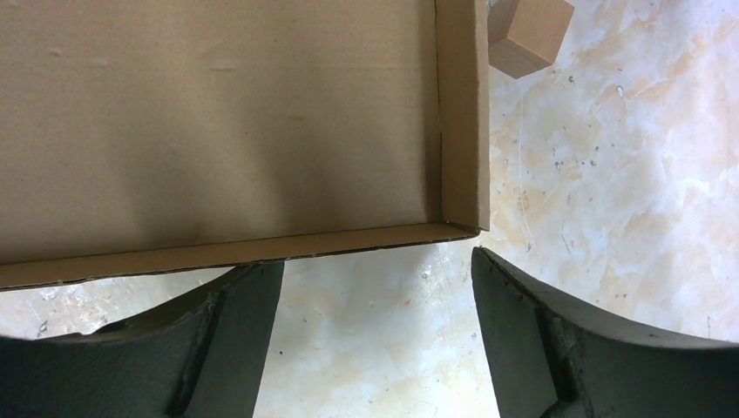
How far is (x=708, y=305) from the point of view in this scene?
21.8 cm

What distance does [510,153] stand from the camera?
17.7 centimetres

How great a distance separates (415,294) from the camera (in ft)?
0.56

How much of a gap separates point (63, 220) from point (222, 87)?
74 millimetres

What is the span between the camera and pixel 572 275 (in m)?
0.19

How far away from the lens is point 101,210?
136 millimetres

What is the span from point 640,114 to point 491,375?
161 mm

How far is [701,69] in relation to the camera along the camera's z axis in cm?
20.2

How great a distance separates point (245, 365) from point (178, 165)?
3.10 inches

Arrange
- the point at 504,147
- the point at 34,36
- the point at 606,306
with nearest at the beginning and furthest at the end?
the point at 34,36, the point at 504,147, the point at 606,306

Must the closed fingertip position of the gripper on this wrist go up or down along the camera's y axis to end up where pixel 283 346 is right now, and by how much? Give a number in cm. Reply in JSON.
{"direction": "down", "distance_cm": 3.8}

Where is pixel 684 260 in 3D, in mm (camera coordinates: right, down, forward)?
(175, 29, 210)

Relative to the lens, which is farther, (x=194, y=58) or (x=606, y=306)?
(x=606, y=306)

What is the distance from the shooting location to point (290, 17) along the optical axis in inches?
5.78

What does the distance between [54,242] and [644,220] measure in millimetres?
268

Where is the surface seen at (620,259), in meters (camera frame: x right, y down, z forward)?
(0.130, 0.027, 0.199)

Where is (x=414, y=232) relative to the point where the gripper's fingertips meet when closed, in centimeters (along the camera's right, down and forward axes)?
(1.6, -1.0, 0.8)

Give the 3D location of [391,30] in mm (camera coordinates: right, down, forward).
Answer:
(7, -75, 157)

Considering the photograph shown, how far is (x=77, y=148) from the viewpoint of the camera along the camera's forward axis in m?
0.13

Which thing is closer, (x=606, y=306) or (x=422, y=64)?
(x=422, y=64)

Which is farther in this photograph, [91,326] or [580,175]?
[580,175]

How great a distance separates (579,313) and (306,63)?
0.13 m

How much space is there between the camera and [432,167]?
166 mm

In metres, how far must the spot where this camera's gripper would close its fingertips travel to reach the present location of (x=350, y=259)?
0.02

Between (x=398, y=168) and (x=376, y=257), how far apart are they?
40 mm

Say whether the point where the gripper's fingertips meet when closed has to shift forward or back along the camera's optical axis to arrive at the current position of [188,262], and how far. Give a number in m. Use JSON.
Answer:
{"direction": "back", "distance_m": 0.020}

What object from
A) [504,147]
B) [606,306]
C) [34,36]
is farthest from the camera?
[606,306]
